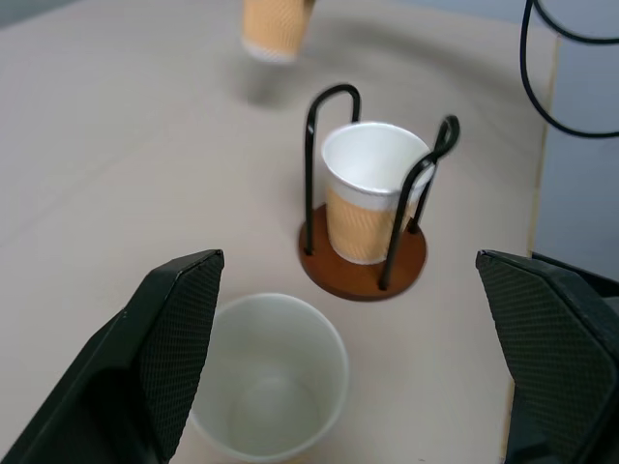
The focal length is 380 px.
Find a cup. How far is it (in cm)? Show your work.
Location: (370, 157)
Edges: (333, 249), (386, 123)
Size in pixels = sqrt((386 - 333)^2 + (249 - 123)^2) = 137 px
Actual size: about 10.1 cm
Distance from the camera = focal length * actual size / size in pixels = 380 * 10.1 / 137 = 28.0 cm
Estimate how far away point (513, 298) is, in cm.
8.6
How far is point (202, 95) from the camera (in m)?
0.469
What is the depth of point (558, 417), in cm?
7.0
